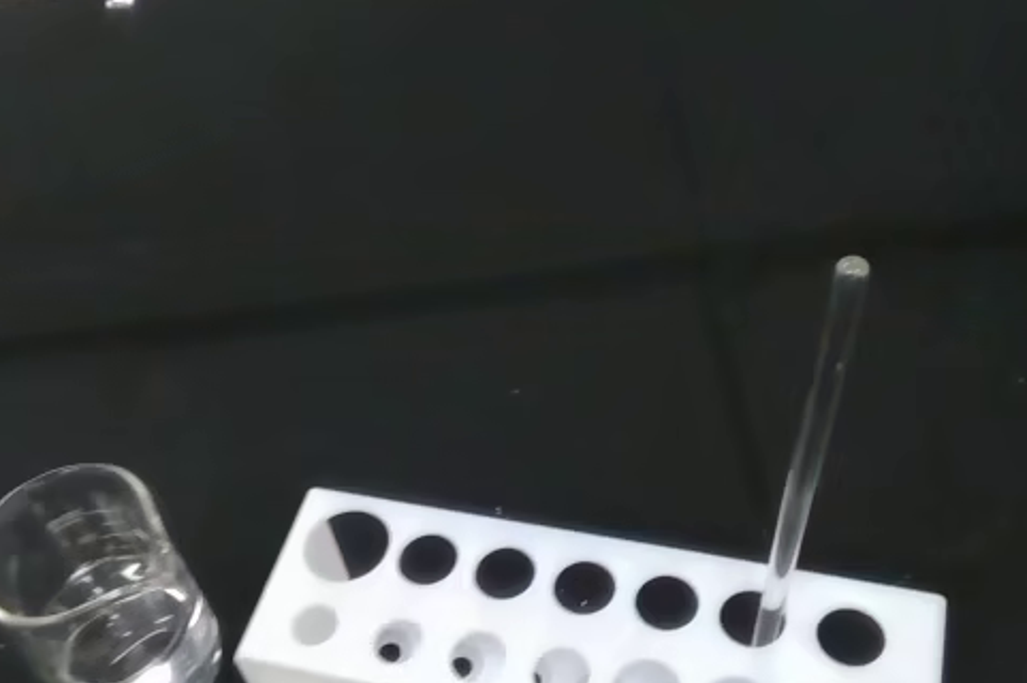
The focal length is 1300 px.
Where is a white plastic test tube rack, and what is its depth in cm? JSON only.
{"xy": [509, 673], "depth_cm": 42.8}
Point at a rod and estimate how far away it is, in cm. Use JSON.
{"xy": [850, 272], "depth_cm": 31.4}
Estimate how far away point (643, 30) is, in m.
0.800
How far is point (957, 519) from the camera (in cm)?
55.0
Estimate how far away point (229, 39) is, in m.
0.838
